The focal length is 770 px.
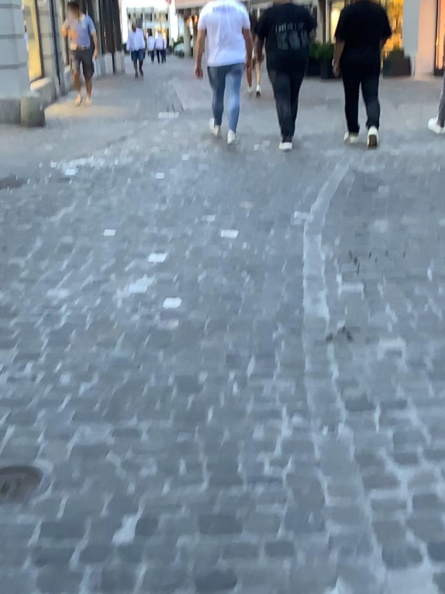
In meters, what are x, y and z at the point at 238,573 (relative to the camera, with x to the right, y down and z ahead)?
(0.04, 0.62, 1.81)

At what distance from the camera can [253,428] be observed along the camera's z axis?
2444mm

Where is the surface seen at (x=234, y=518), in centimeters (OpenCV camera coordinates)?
(3, 56, 200)

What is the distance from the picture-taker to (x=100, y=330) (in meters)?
3.23

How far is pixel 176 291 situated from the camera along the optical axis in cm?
373

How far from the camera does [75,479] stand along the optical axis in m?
2.17

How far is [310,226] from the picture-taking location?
4.90 metres

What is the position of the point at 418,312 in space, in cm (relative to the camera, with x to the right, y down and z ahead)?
(86, 7, 336)

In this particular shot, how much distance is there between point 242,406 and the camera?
2.59m

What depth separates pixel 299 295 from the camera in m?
3.68

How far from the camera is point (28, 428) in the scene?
2.45 metres

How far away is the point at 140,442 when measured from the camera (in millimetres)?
2357

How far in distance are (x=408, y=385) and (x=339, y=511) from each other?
79 cm
